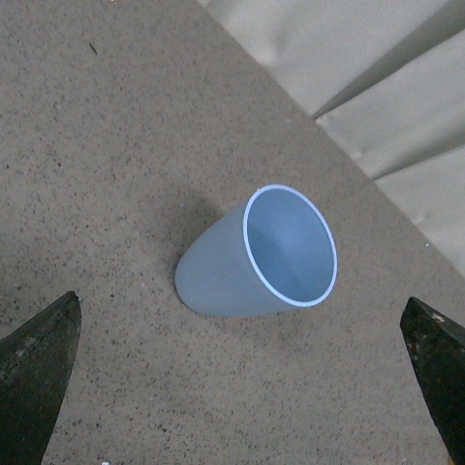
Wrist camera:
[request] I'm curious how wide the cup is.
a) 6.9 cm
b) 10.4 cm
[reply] a
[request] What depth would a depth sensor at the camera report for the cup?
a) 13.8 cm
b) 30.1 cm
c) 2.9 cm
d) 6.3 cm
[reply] b
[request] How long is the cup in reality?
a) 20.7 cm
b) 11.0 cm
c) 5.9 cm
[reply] b
